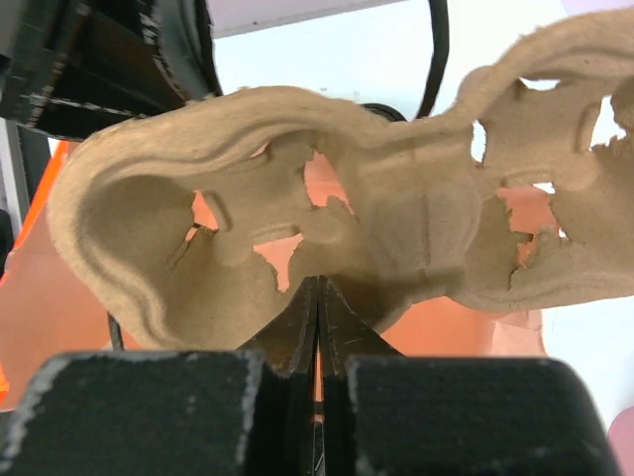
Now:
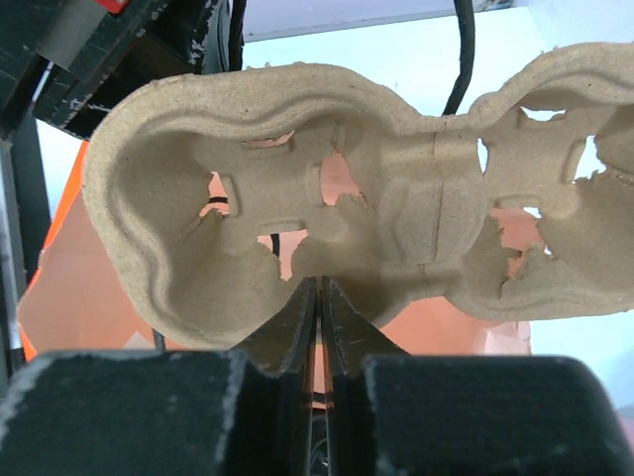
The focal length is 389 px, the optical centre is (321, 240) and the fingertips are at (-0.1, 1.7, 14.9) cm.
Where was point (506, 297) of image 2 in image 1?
[516, 287]
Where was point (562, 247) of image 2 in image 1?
[578, 225]
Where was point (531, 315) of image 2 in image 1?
[546, 303]
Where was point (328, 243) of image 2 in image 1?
[325, 244]
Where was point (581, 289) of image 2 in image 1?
[601, 272]
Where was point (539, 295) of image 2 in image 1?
[552, 283]
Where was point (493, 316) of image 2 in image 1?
[503, 308]
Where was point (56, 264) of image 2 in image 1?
[29, 266]
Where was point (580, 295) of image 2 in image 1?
[599, 278]
